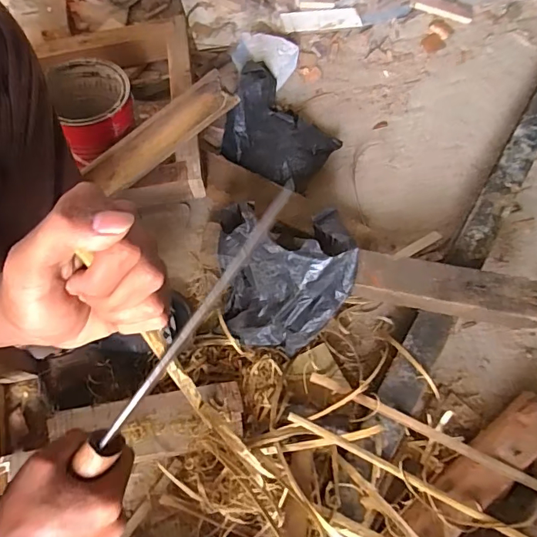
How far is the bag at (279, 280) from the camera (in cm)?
65.6
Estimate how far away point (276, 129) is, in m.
0.806
